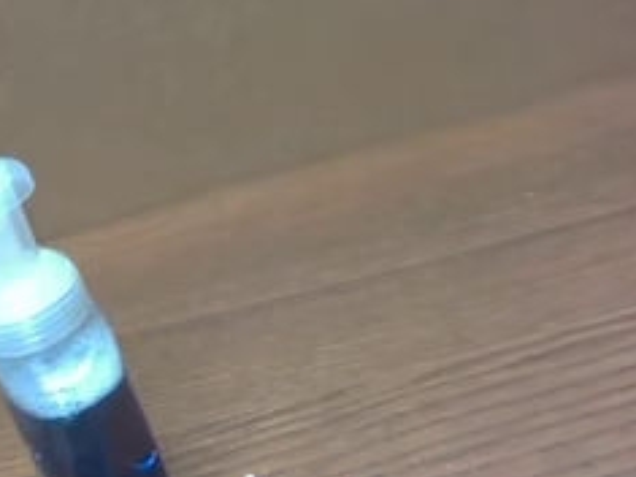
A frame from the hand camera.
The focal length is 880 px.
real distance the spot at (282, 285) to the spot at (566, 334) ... 149mm
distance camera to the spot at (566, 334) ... 417mm
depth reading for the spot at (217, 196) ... 619mm
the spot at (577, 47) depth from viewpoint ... 631mm
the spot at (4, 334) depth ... 270mm
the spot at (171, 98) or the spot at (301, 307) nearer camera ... the spot at (301, 307)
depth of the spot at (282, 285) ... 498mm
